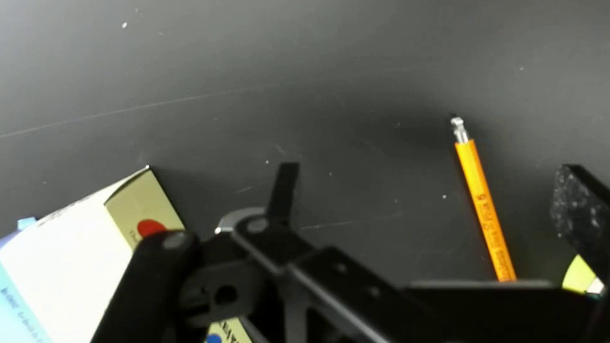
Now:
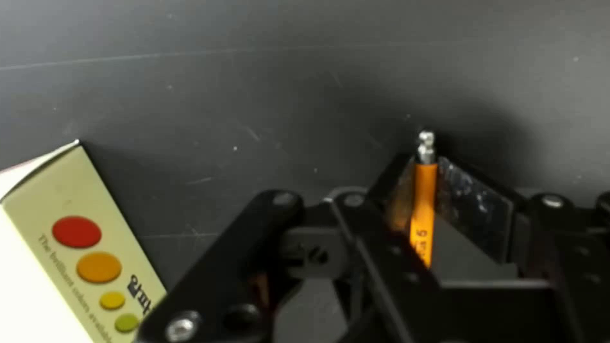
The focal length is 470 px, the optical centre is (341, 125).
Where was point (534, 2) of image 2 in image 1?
[483, 29]
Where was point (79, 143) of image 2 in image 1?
[149, 168]
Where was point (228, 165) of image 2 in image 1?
[262, 176]
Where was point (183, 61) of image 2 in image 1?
[224, 98]
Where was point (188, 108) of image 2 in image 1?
[230, 133]
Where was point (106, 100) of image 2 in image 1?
[168, 133]
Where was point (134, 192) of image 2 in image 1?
[191, 204]
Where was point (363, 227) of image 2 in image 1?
on the gripper
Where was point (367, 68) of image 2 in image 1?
[363, 90]
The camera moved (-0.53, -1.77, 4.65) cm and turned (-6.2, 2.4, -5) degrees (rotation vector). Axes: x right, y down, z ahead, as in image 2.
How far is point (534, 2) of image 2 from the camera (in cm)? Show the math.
Match in image 1: (483, 29)
Lens distortion: small
With the camera's turn undone = (483, 29) rotated by (6.2, -2.4, 5) degrees = (475, -12)
Disparity in x = 475 - 534 = -59 px
Pixels from centre = 475 - 341 = 134 px
Depth = (focal length * move right - pixels from centre * move ahead) / disparity = (470 * (-0.53) - 134 * 4.65) / (-59) = (-249.1 - 623.1) / (-59) = -872.2 / (-59) = 14.8 cm
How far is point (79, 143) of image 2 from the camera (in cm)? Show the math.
Match in image 1: (149, 168)
Lens distortion: small
With the camera's turn undone = (149, 168) rotated by (6.2, -2.4, 5) degrees = (125, 99)
Disparity in x = 125 - 79 = 46 px
Pixels from centre = 125 - 341 = -216 px
Depth = (focal length * move right - pixels from centre * move ahead) / disparity = (470 * (-0.53) - (-216) * 4.65) / 46 = (-249.1 - (-1004.4)) / 46 = 755.3 / 46 = 16.4 cm
